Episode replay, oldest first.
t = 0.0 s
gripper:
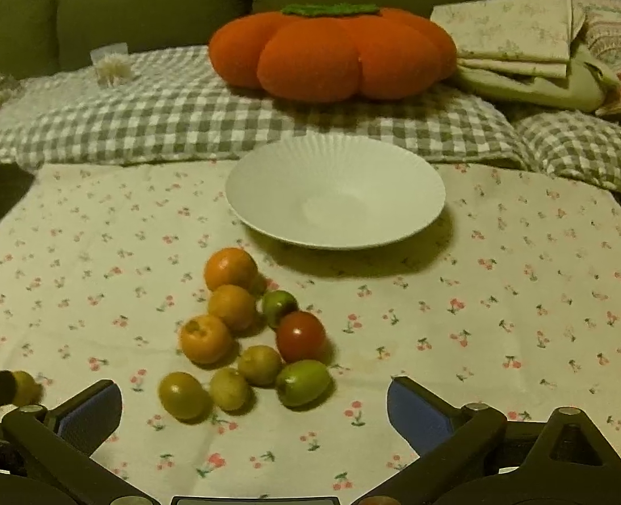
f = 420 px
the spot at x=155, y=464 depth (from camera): 8.5 inches
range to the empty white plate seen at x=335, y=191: 17.5 inches
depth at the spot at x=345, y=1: 33.3 inches
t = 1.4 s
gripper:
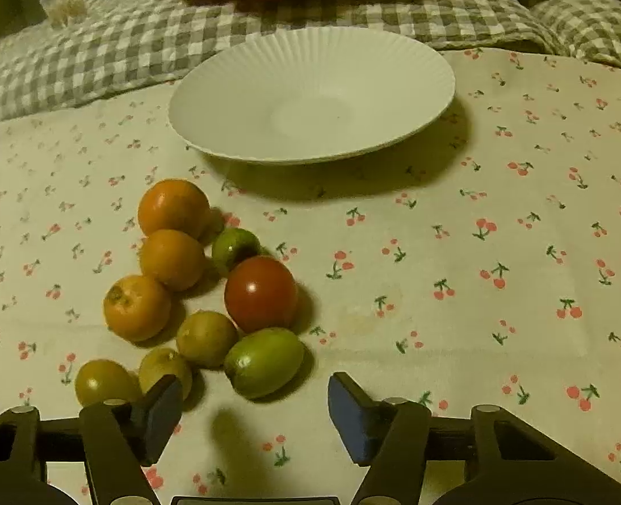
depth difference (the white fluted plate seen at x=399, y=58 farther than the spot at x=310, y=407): 5.7 inches
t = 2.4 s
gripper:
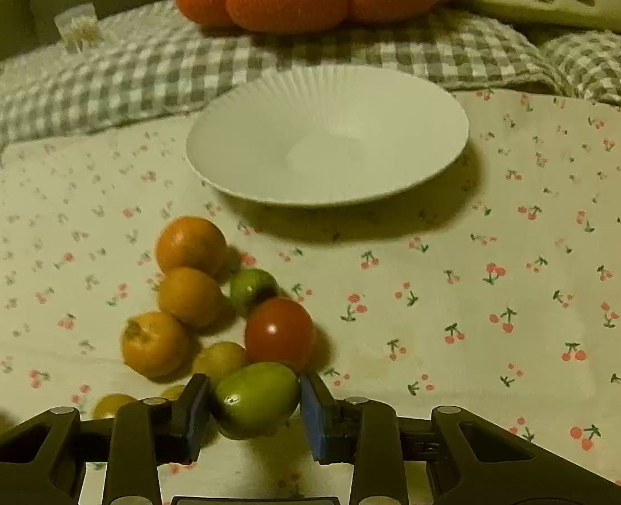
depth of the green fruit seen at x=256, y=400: 4.9 inches
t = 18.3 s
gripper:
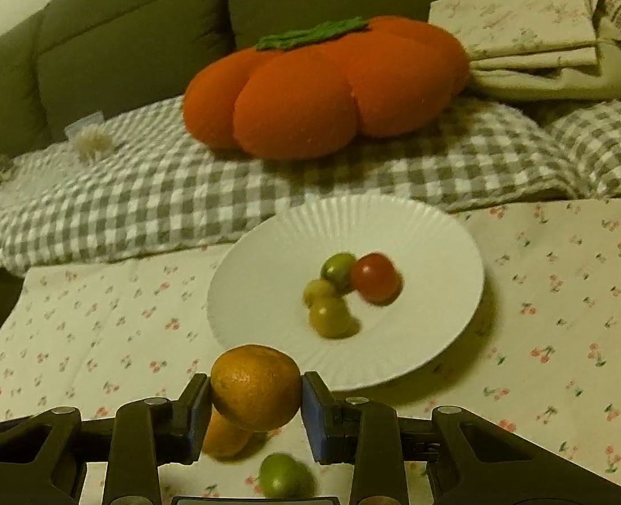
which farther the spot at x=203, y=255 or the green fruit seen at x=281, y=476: the spot at x=203, y=255
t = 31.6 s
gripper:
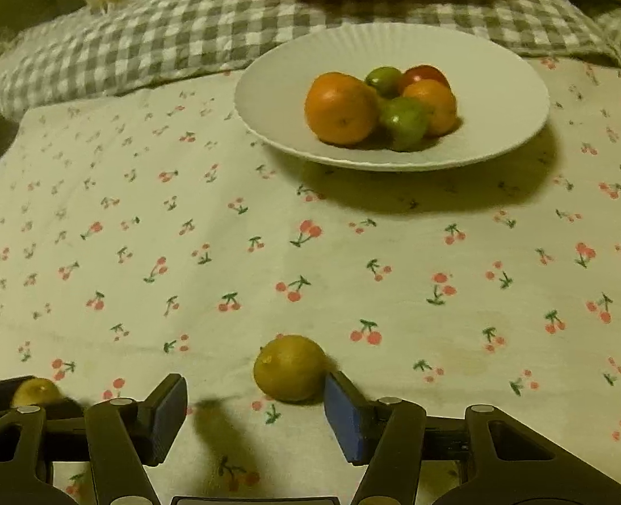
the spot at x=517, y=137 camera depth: 7.8 inches
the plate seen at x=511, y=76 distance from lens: 10.1 inches
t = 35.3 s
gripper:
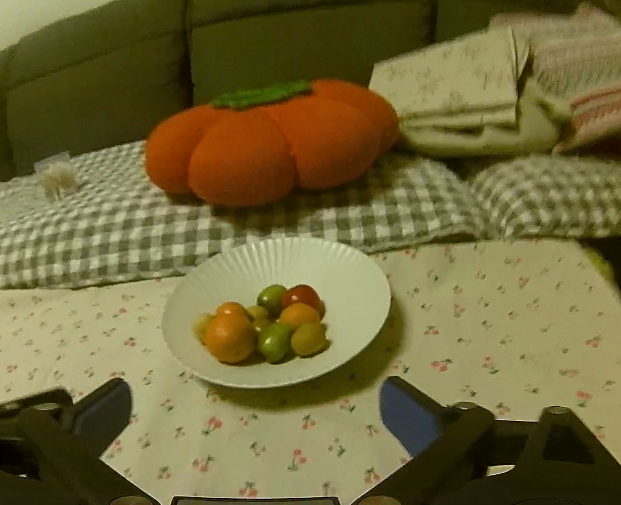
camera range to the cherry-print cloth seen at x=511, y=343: 13.5 inches
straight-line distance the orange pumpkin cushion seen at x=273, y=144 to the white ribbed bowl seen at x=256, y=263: 5.4 inches
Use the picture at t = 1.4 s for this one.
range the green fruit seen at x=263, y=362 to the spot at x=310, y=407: 1.1 inches
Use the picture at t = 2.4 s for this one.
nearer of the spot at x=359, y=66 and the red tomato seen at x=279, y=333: the red tomato seen at x=279, y=333
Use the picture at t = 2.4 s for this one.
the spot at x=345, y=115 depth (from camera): 13.9 inches
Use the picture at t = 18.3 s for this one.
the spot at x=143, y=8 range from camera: 32.4 inches
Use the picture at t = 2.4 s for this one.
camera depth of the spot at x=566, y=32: 17.6 inches
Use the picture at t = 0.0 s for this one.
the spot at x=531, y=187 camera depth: 17.4 inches
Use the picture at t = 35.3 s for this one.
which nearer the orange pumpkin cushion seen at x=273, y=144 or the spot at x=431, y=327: the spot at x=431, y=327
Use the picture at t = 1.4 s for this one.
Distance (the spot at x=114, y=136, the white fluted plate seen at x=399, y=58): 10.4 inches
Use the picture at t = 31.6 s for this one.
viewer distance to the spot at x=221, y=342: 7.3 inches
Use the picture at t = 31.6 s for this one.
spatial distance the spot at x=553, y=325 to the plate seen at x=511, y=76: 7.2 inches
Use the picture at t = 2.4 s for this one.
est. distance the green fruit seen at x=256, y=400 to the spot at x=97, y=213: 10.7 inches
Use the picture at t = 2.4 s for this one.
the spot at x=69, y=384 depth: 8.1 inches
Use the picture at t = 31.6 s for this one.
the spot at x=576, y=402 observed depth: 5.4 inches
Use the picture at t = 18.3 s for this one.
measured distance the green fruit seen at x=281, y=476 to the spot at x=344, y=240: 8.5 inches
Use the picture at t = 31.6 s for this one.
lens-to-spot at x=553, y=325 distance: 6.4 inches
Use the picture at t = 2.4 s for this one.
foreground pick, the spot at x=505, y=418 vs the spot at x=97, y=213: the spot at x=505, y=418
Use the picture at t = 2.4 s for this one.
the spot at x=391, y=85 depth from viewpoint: 13.6 inches
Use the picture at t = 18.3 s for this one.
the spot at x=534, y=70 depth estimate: 19.1 inches
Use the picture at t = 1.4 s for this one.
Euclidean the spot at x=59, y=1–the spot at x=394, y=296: 27.0 inches
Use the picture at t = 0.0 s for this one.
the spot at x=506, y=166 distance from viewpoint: 18.5 inches
